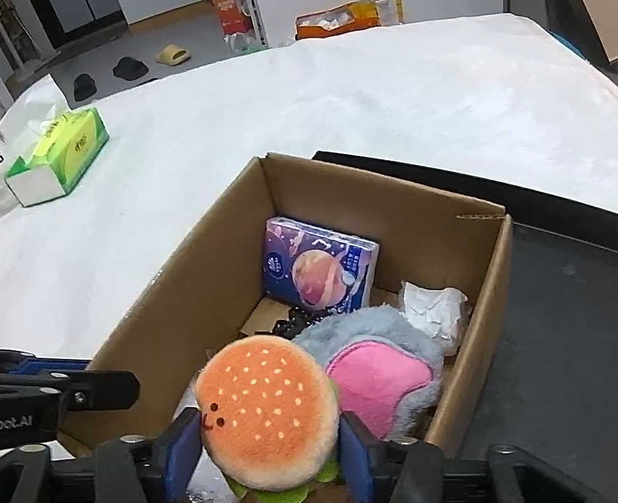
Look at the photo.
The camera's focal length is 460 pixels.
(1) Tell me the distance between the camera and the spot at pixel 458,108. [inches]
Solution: Roughly 19.2 in.
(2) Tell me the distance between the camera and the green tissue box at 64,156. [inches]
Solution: Roughly 20.5 in.
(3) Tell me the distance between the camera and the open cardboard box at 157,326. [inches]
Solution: Roughly 9.1 in.
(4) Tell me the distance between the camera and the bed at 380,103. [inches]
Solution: Roughly 20.4 in.
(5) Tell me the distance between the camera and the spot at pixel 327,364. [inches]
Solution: Roughly 7.7 in.
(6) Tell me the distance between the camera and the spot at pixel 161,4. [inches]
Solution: Roughly 93.8 in.
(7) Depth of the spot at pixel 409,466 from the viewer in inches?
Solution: Roughly 3.2 in.
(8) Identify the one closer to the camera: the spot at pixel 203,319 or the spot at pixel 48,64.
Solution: The spot at pixel 203,319.
